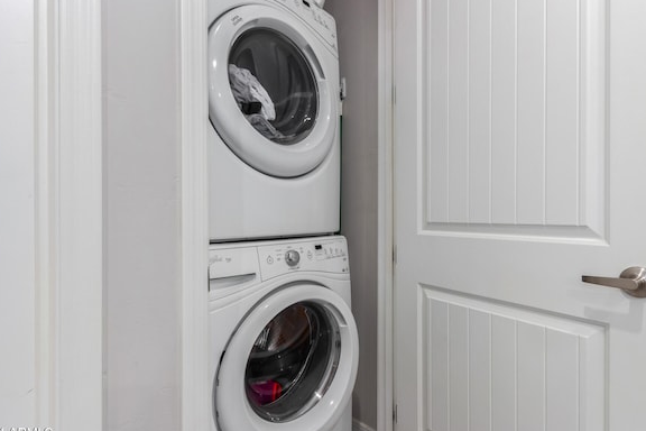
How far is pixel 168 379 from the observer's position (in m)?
0.78

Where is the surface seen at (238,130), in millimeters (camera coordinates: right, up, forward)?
(-220, 221, 974)

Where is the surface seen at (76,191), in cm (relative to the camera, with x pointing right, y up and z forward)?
(-42, 4, 65)

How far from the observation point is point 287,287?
3.51 feet

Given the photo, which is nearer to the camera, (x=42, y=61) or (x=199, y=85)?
(x=42, y=61)

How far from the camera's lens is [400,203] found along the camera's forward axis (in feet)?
4.22

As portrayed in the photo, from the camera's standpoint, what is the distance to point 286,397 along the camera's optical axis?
118cm

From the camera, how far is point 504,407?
979 millimetres

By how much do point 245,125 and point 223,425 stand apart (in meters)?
0.75

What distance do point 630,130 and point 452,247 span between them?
0.51 meters

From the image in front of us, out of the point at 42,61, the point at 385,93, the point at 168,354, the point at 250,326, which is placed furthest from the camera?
the point at 385,93

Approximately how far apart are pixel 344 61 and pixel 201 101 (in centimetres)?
96

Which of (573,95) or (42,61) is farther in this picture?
(573,95)

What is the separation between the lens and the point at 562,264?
2.82 feet

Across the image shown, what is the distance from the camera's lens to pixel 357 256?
5.06 feet

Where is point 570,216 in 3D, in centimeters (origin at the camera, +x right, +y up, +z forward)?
(57, 0, 84)

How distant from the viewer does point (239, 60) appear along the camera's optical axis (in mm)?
1116

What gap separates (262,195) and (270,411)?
2.11 ft

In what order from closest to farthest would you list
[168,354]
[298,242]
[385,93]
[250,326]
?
[168,354] → [250,326] → [298,242] → [385,93]

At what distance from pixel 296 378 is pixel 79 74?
102 centimetres

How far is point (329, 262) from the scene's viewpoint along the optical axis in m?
1.21

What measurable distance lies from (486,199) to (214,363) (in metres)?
0.82

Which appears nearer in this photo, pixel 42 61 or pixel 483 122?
pixel 42 61
